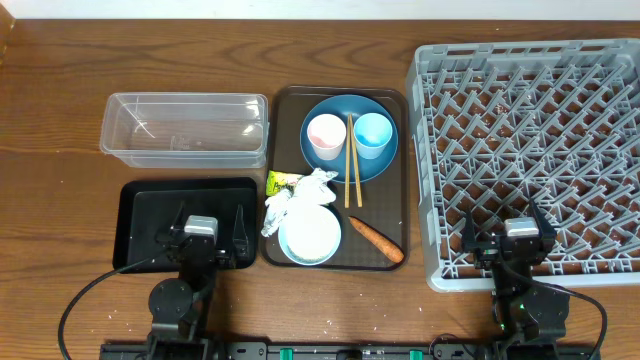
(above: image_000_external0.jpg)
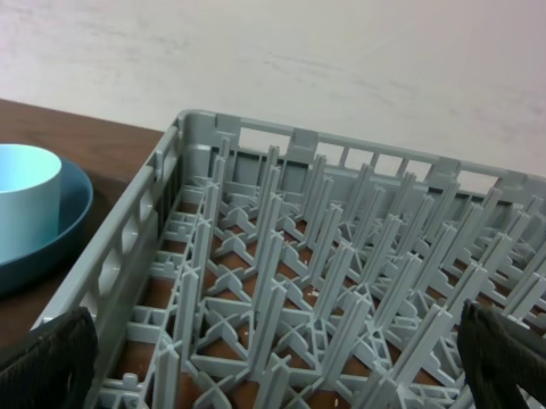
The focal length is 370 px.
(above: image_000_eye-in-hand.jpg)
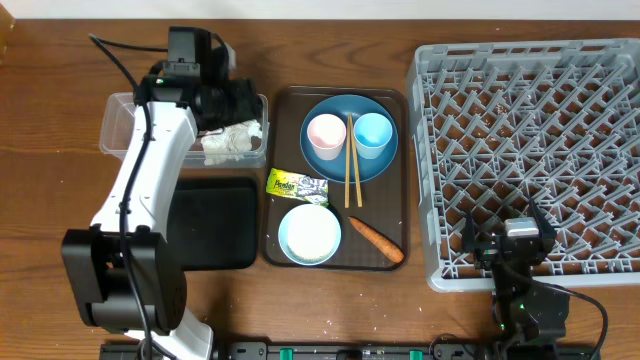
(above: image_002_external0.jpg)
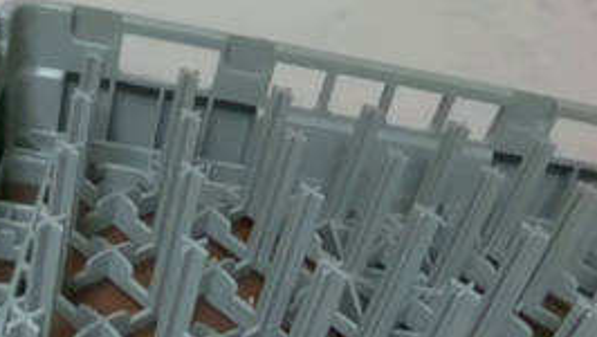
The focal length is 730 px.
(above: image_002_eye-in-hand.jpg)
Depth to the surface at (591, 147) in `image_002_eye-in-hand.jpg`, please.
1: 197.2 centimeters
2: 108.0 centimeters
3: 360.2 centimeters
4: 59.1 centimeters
4
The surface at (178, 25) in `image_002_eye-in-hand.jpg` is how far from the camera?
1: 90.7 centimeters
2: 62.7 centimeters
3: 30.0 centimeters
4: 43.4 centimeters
4
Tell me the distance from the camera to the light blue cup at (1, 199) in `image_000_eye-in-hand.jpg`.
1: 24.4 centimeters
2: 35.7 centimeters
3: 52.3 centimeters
1
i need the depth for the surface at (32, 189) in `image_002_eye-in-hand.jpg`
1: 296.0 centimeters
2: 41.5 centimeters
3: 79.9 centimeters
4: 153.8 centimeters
2
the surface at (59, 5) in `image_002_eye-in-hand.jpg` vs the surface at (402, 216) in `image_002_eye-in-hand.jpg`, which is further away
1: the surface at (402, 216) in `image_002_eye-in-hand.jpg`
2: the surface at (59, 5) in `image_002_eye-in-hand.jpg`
1
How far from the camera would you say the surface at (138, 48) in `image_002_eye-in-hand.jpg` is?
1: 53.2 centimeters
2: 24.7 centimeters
1
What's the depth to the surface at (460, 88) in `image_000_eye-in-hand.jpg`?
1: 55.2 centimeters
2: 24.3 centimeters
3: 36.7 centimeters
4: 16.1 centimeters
1
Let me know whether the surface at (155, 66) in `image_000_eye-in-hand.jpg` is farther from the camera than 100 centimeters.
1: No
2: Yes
1
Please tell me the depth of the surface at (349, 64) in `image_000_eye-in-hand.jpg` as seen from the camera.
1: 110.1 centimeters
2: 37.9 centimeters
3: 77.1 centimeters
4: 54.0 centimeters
4
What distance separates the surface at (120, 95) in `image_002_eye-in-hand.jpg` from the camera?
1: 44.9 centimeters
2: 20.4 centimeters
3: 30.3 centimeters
1
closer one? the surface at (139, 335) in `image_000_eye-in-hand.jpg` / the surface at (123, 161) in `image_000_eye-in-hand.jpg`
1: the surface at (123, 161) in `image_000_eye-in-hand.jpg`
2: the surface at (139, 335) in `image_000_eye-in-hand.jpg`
2
